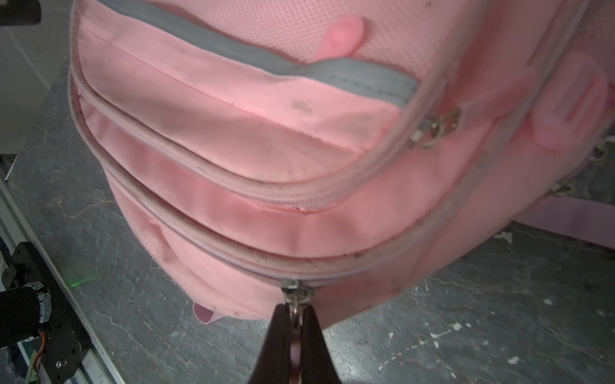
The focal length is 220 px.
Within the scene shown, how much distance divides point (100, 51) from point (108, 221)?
22.8 cm

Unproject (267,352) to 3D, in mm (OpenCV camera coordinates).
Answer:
(-9, 47, 67)

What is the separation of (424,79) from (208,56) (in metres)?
0.094

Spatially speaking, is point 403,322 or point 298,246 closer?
point 298,246

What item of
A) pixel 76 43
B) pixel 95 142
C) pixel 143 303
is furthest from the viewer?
pixel 143 303

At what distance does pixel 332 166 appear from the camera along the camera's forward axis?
0.074 m

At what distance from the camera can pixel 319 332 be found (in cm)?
7.4

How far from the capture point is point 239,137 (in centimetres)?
8.8

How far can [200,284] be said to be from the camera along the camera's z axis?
0.117 metres

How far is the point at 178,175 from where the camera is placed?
102 millimetres

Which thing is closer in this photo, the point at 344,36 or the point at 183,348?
the point at 344,36

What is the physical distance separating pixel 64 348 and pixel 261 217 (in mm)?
385

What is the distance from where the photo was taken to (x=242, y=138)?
0.287 feet

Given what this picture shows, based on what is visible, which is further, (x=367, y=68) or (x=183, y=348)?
(x=183, y=348)

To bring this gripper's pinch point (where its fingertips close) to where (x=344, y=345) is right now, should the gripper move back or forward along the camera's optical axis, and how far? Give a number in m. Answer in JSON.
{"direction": "forward", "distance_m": 0.092}

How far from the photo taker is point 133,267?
10.52 inches

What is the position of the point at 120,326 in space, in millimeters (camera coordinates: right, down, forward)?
(-215, 156, 265)

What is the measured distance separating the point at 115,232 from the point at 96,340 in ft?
0.426

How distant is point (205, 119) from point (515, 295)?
232 millimetres

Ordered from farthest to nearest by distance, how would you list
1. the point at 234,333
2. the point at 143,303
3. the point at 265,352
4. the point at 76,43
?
the point at 143,303 → the point at 234,333 → the point at 76,43 → the point at 265,352

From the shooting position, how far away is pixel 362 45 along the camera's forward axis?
0.069m

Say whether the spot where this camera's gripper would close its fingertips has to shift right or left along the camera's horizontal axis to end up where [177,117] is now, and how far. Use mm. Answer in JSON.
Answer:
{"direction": "left", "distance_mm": 56}

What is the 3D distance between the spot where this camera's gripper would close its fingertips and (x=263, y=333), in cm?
14.2

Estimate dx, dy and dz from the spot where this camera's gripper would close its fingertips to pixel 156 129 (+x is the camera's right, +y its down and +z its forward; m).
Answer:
(-0.066, -0.079, 0.011)

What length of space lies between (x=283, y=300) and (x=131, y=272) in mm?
271

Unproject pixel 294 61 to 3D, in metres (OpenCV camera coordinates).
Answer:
(0.000, -0.047, 0.083)

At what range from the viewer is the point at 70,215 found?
0.314 m
